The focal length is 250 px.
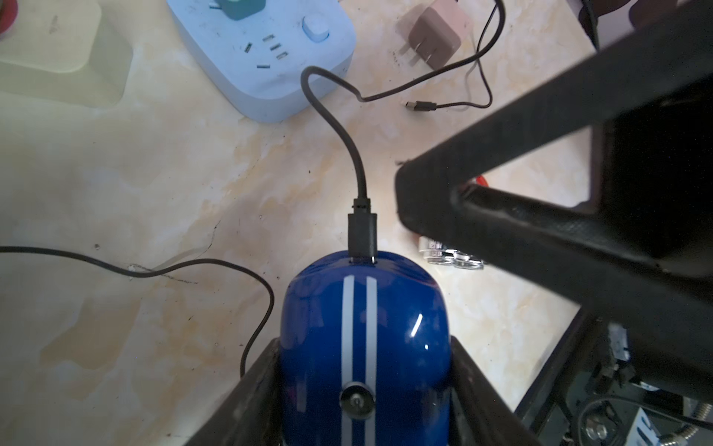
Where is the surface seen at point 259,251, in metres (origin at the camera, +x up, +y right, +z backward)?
(-0.021, -0.063, -0.159)

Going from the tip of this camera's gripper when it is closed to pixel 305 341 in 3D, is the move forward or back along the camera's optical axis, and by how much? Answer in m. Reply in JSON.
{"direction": "back", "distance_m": 0.022}

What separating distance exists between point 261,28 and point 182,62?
6.0 centimetres

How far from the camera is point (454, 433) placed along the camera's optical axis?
78 millimetres

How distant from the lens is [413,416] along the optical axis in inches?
2.81

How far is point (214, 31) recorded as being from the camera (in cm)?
14.4

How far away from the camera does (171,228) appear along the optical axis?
14.7cm

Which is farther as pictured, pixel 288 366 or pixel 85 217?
pixel 85 217

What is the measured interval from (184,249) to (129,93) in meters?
0.10

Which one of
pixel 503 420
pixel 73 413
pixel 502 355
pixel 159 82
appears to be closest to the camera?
pixel 503 420

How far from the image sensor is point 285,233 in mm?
166

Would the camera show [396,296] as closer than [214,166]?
Yes

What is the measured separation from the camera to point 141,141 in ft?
0.49

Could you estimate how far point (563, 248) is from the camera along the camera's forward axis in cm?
5.1

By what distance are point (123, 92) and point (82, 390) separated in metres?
0.15

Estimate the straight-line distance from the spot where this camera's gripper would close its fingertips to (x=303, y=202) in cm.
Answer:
10.5

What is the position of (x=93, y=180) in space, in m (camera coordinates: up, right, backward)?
(0.018, -0.149, -0.139)

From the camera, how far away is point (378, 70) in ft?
0.70

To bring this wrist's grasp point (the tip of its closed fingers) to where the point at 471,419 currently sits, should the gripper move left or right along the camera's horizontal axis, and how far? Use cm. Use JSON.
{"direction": "right", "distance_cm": 3.2}

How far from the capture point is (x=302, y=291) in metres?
0.08

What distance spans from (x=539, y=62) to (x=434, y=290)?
327 millimetres

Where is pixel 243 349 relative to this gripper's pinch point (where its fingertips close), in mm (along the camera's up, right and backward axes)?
(-23, -68, -51)

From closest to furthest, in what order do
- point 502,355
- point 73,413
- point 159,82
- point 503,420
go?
point 503,420 < point 73,413 < point 159,82 < point 502,355

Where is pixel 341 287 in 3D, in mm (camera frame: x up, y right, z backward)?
(-20, -5, -74)

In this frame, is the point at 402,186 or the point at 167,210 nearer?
the point at 402,186

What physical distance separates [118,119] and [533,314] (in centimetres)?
33.1

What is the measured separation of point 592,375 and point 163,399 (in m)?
0.31
